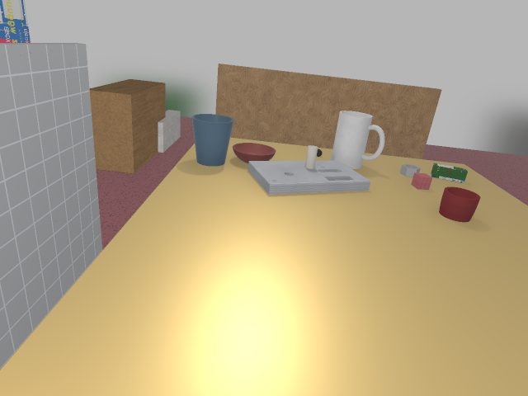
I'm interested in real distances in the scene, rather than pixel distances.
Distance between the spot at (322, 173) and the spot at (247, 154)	141 millimeters
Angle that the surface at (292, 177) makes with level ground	5°
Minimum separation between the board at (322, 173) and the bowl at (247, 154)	10 millimeters
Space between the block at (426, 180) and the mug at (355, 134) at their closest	76 millimeters
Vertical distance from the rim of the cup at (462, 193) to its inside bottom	36 millimeters
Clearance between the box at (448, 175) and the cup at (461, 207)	169 millimeters
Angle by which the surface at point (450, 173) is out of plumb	1°
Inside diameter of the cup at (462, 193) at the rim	43 millimeters
